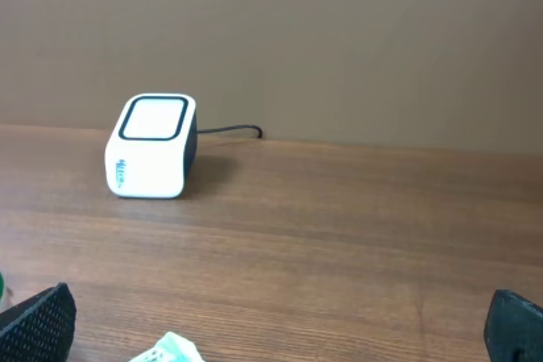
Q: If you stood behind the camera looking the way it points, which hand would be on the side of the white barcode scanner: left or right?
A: Left.
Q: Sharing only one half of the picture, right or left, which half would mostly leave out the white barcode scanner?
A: Right.
